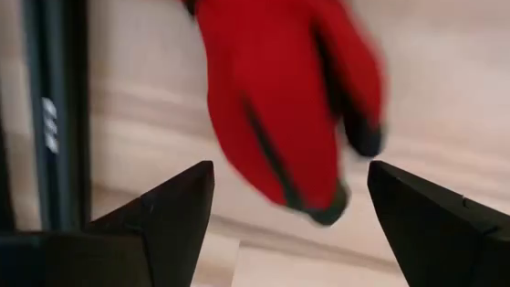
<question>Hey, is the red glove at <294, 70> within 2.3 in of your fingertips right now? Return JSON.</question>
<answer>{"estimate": true}</answer>
